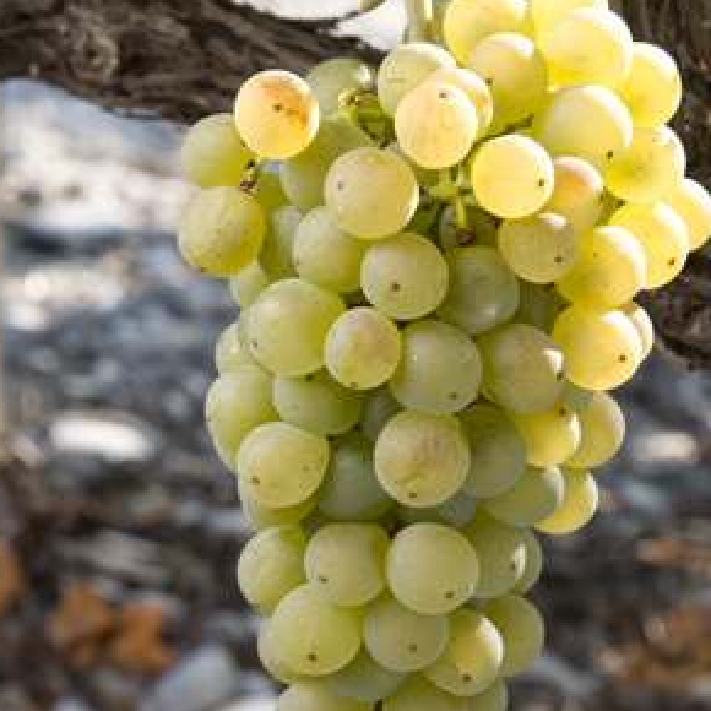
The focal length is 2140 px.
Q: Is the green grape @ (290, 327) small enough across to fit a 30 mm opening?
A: Yes.
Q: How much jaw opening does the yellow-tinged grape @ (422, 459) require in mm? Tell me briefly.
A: 17 mm wide.
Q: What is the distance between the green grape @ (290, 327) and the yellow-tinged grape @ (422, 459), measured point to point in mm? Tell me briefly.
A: Around 33 mm, point to point.
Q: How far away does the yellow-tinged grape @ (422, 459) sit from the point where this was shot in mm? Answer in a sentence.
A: I'd estimate 372 mm.
